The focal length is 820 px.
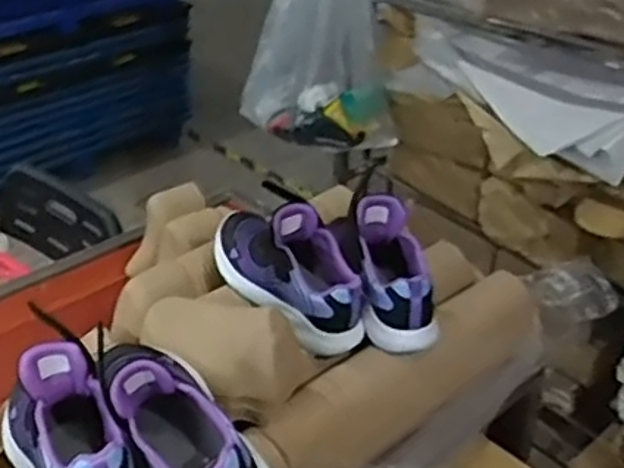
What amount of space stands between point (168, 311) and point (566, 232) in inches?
41.86

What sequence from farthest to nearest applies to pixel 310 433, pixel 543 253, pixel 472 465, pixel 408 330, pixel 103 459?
pixel 543 253, pixel 472 465, pixel 408 330, pixel 310 433, pixel 103 459

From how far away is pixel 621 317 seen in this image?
66.46 inches

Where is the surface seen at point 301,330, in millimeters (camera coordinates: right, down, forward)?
(-12, 96, 848)

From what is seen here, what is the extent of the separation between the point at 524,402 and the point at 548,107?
2.002 ft

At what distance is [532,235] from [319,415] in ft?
3.395

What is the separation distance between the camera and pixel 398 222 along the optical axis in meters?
0.901

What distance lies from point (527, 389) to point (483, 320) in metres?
0.176

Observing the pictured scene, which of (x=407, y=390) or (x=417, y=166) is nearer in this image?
(x=407, y=390)

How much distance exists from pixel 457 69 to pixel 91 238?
0.770m

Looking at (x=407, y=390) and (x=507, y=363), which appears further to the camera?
(x=507, y=363)

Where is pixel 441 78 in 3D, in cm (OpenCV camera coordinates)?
(25.2, -30.9, 161.8)

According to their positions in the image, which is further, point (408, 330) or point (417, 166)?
point (417, 166)

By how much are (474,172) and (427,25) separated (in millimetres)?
317

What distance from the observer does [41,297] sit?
1.135m

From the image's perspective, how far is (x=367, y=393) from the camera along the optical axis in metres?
0.823

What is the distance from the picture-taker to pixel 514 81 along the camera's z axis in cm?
151.5

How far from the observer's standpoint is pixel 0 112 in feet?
8.424

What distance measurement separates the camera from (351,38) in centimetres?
168.9

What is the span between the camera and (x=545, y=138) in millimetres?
1568

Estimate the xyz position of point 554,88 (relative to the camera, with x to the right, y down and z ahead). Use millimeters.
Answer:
(431, -264, 1493)

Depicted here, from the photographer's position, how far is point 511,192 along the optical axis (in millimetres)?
1679

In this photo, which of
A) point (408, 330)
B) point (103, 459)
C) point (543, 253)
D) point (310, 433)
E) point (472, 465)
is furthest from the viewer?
point (543, 253)
